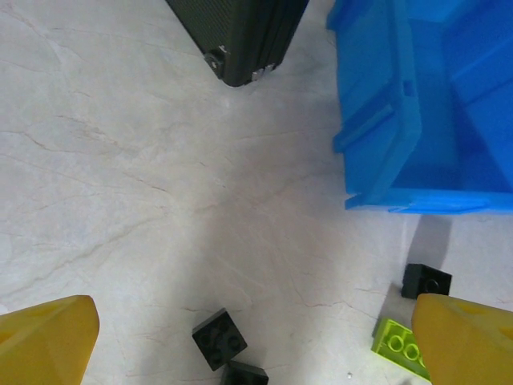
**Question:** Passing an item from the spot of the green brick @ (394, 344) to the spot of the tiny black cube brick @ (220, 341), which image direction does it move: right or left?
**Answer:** left

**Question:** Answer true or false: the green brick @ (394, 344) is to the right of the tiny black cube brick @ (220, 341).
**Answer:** true

